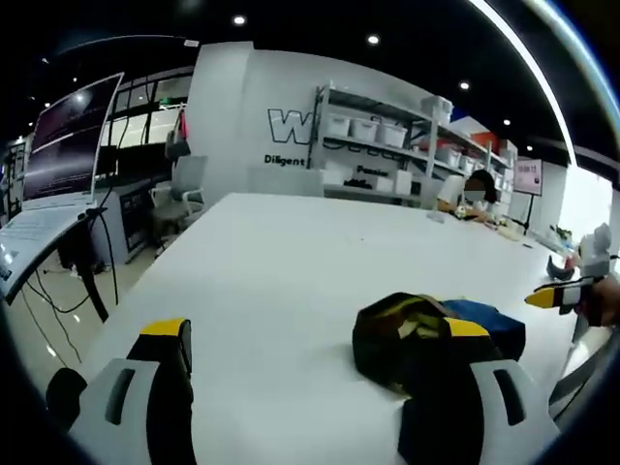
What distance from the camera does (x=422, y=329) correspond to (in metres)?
0.188

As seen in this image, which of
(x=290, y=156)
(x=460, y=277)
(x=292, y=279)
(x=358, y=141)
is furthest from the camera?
(x=290, y=156)

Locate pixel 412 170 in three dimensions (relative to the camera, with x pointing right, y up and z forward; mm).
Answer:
(1555, 971, 2918)

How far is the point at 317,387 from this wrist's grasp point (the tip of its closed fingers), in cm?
10.6

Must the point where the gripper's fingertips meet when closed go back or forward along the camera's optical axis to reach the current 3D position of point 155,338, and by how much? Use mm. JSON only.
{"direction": "back", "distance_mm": 60}

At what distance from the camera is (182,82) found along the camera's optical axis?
2.081 m

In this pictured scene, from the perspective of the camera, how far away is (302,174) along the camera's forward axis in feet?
3.832

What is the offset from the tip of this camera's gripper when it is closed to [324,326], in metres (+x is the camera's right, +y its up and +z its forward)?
(0.015, -0.071, 0.118)

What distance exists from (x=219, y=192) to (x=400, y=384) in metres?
2.543

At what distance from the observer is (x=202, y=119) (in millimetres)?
1910

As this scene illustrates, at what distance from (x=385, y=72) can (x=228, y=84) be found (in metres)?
2.302

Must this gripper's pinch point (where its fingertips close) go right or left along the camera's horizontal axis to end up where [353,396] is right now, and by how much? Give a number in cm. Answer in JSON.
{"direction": "right", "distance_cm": 3.9}

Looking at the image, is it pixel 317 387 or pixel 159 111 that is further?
pixel 159 111

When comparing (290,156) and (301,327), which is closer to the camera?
(301,327)

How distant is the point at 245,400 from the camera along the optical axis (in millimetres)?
131

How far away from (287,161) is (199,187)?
121.9 centimetres

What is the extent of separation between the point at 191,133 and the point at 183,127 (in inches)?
5.77

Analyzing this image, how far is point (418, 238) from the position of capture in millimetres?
634

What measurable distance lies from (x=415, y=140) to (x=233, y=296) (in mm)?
3403

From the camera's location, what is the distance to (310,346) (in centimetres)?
21.0

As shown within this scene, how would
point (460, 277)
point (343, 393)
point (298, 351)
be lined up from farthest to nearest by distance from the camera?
point (460, 277), point (298, 351), point (343, 393)

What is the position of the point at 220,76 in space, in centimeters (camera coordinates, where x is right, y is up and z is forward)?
(-114.1, 188.5, 175.5)

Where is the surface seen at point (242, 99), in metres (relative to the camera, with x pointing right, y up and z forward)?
(-0.913, 1.680, 2.097)

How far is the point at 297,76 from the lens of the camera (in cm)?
216.7

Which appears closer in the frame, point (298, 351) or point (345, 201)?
point (298, 351)

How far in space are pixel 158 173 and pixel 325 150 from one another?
216.1 cm

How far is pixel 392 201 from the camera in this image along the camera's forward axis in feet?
9.434
